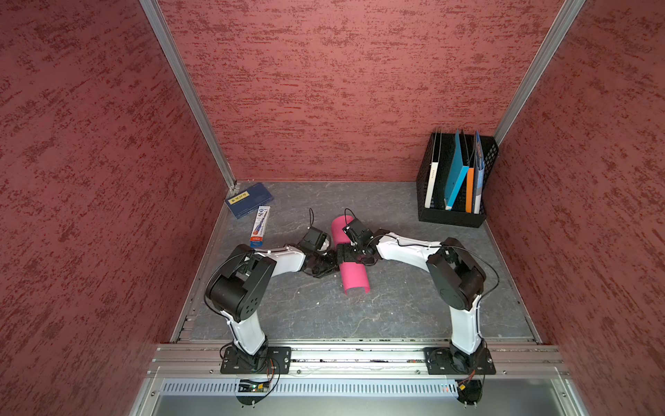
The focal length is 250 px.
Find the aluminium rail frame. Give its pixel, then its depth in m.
(535, 362), 0.780 m
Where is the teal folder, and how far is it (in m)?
(456, 174), 0.902 m
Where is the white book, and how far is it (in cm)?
(434, 163), 88.0 cm
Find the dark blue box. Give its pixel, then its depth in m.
(248, 200), 1.140 m
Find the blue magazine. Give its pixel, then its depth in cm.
(479, 170), 85.7 cm
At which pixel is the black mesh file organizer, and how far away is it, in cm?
(491, 147), 102.5 cm
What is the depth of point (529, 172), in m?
0.890
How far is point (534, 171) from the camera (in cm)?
87.4
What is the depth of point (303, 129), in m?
1.034
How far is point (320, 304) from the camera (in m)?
0.860
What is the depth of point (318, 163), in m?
1.180
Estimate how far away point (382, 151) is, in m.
1.122
